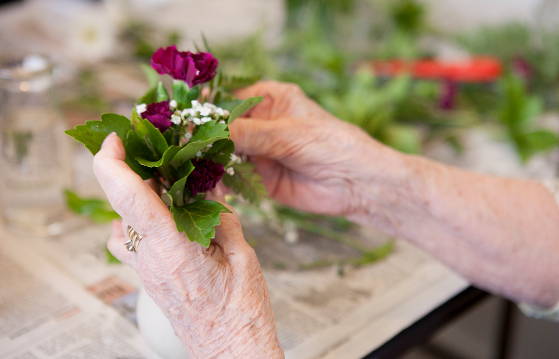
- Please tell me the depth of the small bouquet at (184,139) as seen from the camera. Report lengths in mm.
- 472 millimetres
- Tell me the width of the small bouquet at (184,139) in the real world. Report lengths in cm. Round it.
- 11 centimetres
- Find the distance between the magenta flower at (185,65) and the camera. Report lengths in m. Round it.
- 0.45 metres
